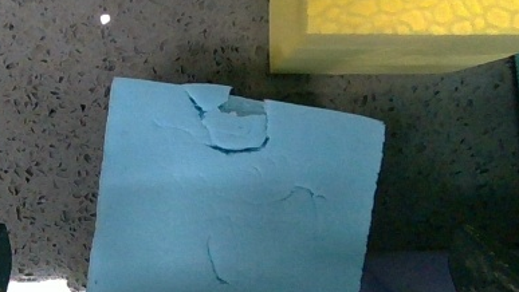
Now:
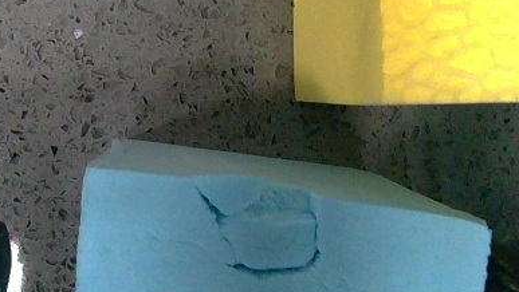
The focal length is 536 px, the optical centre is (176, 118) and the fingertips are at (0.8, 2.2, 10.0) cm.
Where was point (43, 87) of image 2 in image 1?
[76, 59]
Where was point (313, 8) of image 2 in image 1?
out of view
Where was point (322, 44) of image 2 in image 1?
[281, 15]
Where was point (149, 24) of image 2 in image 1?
[159, 13]
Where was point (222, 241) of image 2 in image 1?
[203, 129]
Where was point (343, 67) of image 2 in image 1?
[290, 24]
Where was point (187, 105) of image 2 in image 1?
[186, 74]
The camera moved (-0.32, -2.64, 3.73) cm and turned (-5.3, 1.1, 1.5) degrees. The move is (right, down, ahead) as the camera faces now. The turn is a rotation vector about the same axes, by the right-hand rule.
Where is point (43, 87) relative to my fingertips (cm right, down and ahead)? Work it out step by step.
In image 1: (76, 59)
Lens distortion: small
Corrected for the turn = (76, 59) rotated by (5.3, -1.1, -1.5) degrees = (62, 11)
Disparity in y = 11 − 87 = -76 px
Pixels from centre = 11 − 118 = -107 px
Depth = (focal length × move down − pixels from centre × move ahead) ÷ disparity = (536 × (-2.64) − (-107) × 3.73) ÷ (-76) = (-1415.04 − (-399.11)) ÷ (-76) = -1015.93 ÷ (-76) = 13.4 cm
Right of the camera = (x − centre x) × depth ÷ focal length = (43 − 176) × 13.4 ÷ 536 = -3.3 cm
Down from the camera = (y − centre y) × depth ÷ focal length = (87 − 118) × 13.4 ÷ 536 = -0.8 cm
Offset = (right, down, depth) − fingertips = (-3.3, -0.8, 13.4) − (0.8, 2.2, 10.0) = (-4.1, -3.0, 3.4) cm
Is that point where the fingertips would close? no
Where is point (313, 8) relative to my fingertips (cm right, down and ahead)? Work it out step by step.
In image 1: out of view, so can't triangulate
Depth ≈ 10.9 cm
Right of the camera = (x − centre x) × depth ÷ focal length = (313 − 176) × 10.9 ÷ 536 = 2.8 cm
Down from the camera = (y − centre y) × depth ÷ focal length = (8 − 118) × 10.9 ÷ 536 = -2.2 cm
Offset = (right, down, depth) − fingertips = (2.8, -2.2, 10.9) − (0.8, 2.2, 10.0) = (2.0, -4.4, 0.9) cm
Is that point where the fingertips would close? no
